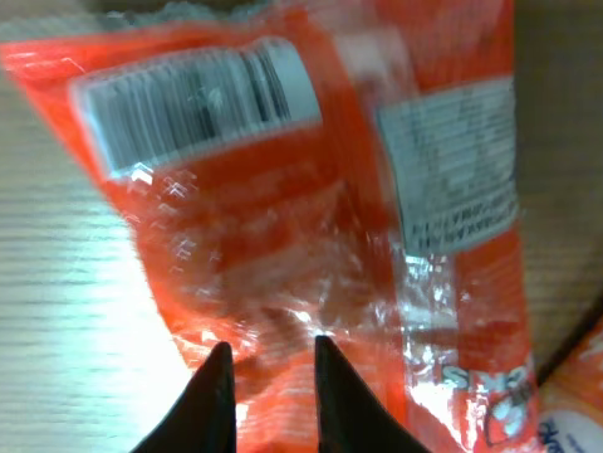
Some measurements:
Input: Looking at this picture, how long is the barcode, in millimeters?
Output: 44 millimetres.
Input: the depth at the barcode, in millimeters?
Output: 78 millimetres.
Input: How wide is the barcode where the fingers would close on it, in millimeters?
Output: 21 millimetres.
